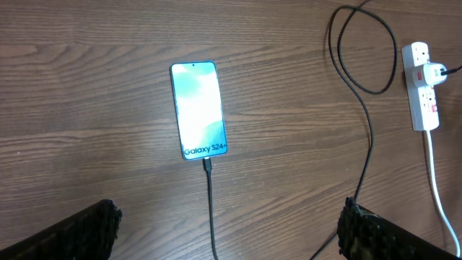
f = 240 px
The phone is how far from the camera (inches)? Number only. 15.1
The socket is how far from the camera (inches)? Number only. 21.1
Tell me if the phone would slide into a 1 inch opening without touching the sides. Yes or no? No
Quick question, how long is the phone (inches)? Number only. 6.1
